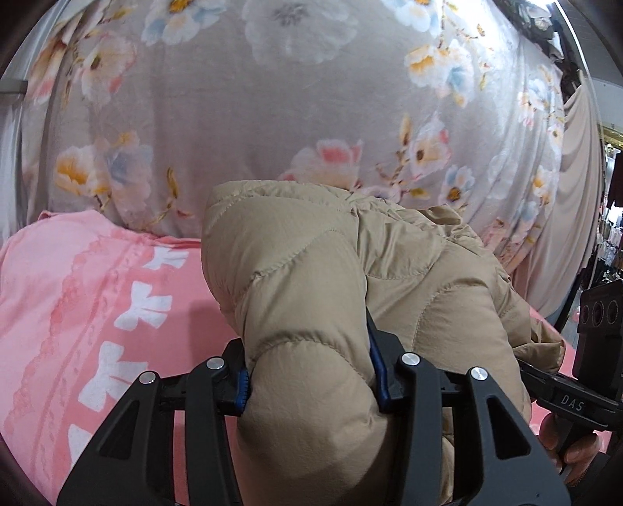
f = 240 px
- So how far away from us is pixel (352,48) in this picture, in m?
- 0.320 metres
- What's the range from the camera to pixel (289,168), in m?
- 0.447 metres
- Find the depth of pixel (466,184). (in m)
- 0.626 metres
